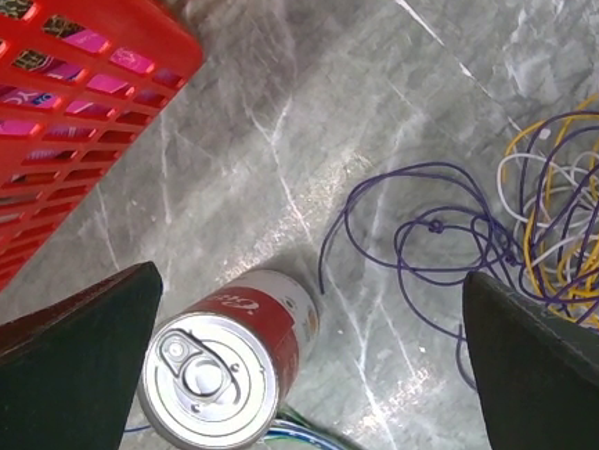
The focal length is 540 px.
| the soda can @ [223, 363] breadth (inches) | 2.5 |
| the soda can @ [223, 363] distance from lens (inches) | 9.4 |
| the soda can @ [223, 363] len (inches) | 4.2 |
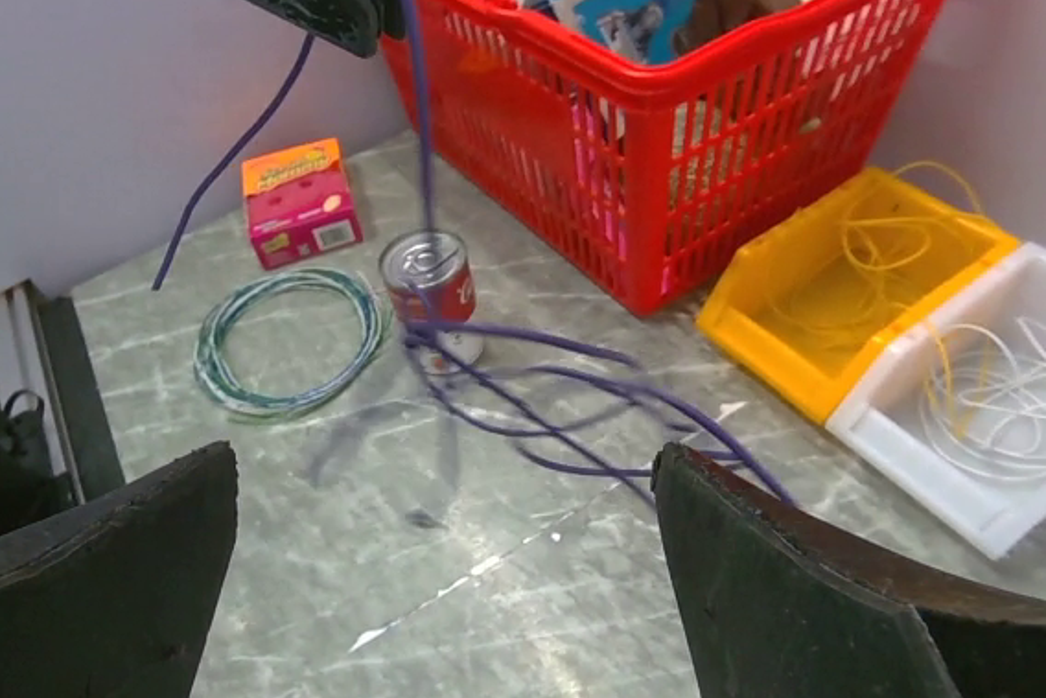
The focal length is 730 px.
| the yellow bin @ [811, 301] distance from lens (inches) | 22.7 |
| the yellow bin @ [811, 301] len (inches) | 7.3 |
